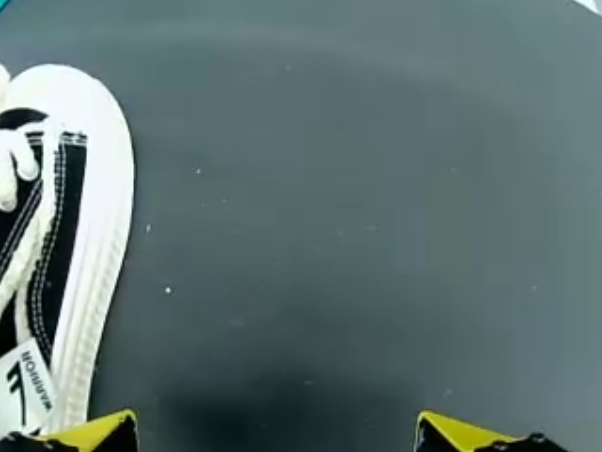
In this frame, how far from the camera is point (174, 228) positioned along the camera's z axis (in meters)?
0.188

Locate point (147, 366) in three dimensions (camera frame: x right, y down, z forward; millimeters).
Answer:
(-70, 63, 162)

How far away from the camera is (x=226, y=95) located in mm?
219

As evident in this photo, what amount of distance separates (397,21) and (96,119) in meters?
0.207

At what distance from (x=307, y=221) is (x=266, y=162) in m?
0.039

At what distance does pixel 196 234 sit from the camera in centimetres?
18.6

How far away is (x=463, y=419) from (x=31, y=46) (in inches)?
15.67

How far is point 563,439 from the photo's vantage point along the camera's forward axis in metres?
0.149

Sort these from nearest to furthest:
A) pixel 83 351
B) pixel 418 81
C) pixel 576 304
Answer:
1. pixel 83 351
2. pixel 576 304
3. pixel 418 81

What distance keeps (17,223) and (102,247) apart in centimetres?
4.3

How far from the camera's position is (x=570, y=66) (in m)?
0.247

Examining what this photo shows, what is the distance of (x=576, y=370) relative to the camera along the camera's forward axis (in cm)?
16.3

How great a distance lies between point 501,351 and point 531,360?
1.9cm

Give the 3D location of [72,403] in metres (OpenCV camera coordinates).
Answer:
(-0.101, 0.077, 0.141)

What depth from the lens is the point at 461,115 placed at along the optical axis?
218mm

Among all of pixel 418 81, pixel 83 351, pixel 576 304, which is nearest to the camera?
pixel 83 351

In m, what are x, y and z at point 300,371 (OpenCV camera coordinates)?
(0.000, 0.063, 0.163)

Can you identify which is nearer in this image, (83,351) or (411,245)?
(83,351)

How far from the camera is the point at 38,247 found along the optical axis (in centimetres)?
13.2

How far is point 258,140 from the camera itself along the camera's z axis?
207 millimetres

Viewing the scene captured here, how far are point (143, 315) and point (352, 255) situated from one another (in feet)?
0.335

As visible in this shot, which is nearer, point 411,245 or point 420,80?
point 411,245
